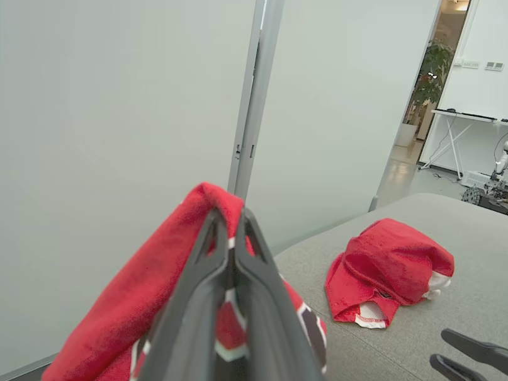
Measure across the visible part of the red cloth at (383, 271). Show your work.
Physical size ≈ 18.2 cm
Endpoints: (332, 311), (428, 237)
Apparent size = √((428 − 332)² + (311 − 237)²) = 121 px
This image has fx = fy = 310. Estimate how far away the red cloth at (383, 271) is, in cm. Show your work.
Distance = focal length × physical size / apparent size = 310 × 18.2 / 121 = 46.6 cm
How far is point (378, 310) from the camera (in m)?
0.460
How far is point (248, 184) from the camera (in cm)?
83.5
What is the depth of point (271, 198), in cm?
93.0
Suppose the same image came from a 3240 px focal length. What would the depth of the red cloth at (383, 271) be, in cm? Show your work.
Distance = focal length × physical size / apparent size = 3240 × 18.2 / 121 = 487.3 cm
